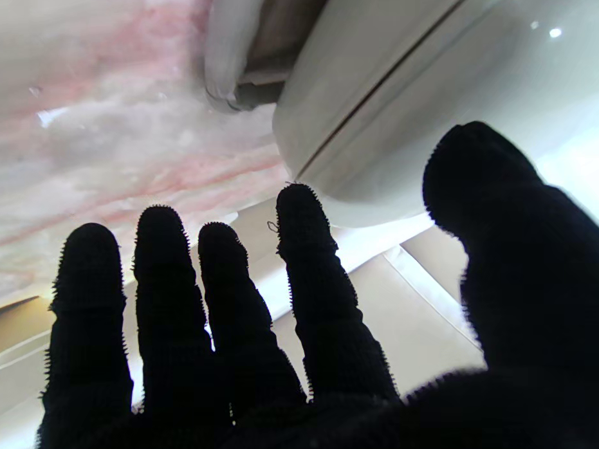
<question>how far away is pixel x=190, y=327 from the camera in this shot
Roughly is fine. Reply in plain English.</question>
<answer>The distance between the camera and pixel x=190, y=327 comes out to 0.09 m.</answer>
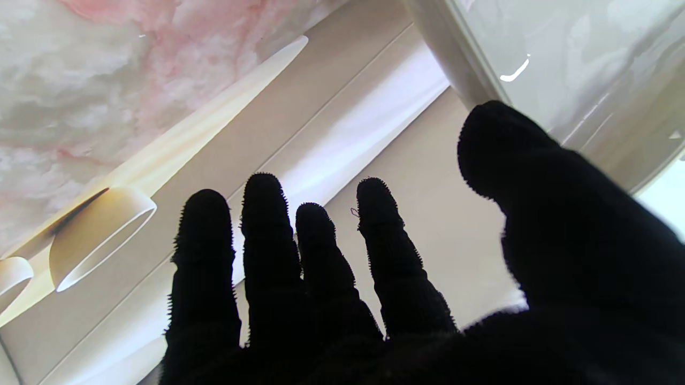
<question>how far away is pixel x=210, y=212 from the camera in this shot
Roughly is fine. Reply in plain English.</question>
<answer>The distance between the camera and pixel x=210, y=212 comes out to 0.11 m.</answer>
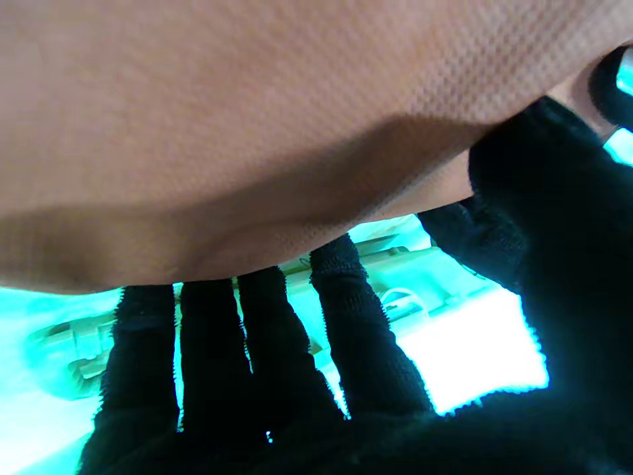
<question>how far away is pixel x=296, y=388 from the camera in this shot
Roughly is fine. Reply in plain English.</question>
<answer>The distance between the camera and pixel x=296, y=388 comes out to 0.10 m.</answer>
